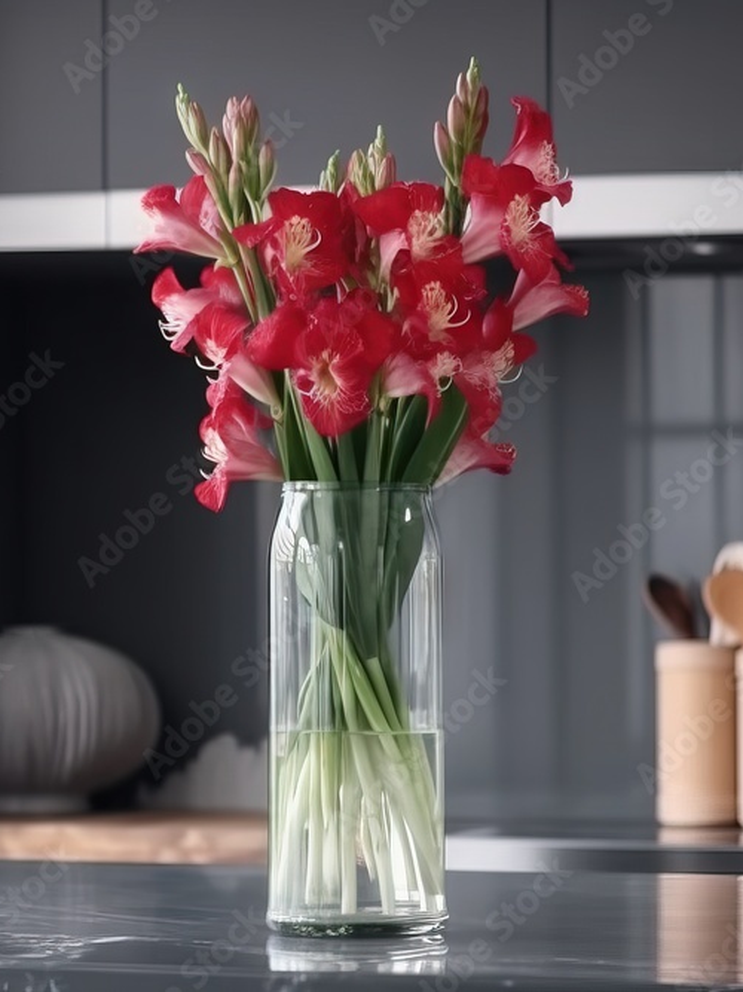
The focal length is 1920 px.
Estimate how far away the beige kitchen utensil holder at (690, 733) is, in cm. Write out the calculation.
Edge pixels: (695, 640), (696, 827)
True span ≈ 23.6 cm
Apparent span = √((696 - 695)² + (827 - 640)²) = 187 px
Depth = focal length × true span / apparent span = 1920 × 23.6 / 187 = 242.3 cm
